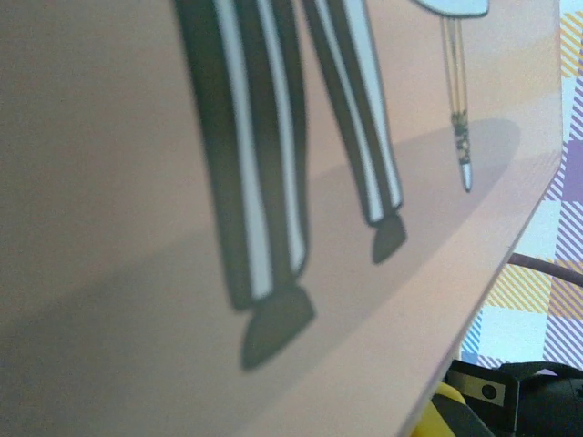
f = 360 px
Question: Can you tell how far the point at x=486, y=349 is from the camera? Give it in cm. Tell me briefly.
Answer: The point at x=486, y=349 sits about 58.8 centimeters away.

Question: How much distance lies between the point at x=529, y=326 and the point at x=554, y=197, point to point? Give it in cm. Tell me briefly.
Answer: approx 20.5 centimeters

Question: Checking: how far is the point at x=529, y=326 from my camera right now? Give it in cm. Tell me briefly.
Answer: 55.8 centimeters from the camera.

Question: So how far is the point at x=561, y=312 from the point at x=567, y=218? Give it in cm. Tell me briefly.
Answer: Around 14.5 centimeters, point to point.

